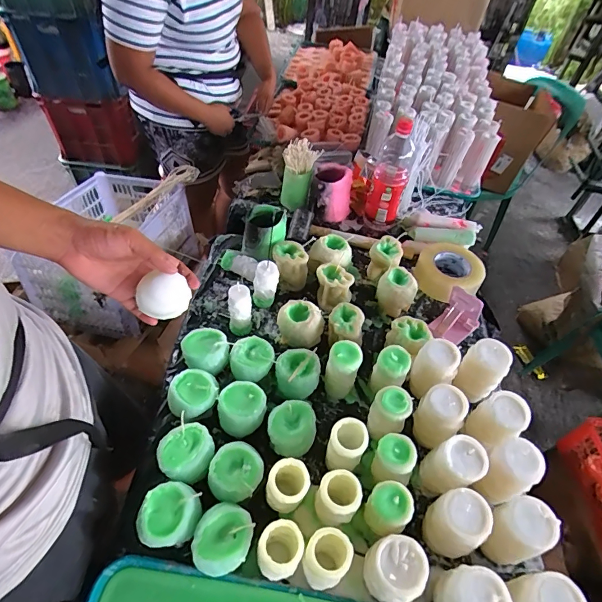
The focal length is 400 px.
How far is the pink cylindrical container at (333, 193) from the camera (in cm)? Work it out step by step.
Edge pixels: (333, 163), (331, 224)
Actual size ≈ 14.6 cm
Size in the image = √((333 − 331)² + (224 − 163)²) = 61 px
Depth = focal length × actual size ÷ size in the image = 400 × 14.6 ÷ 61 = 95.7 cm
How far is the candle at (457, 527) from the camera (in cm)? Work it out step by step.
Edge pixels: (422, 523), (493, 523)
Actual size ≈ 9.0 cm
Size in the image = 493 − 422 = 71 px
Depth = focal length × actual size ÷ size in the image = 400 × 9.0 ÷ 71 = 50.7 cm
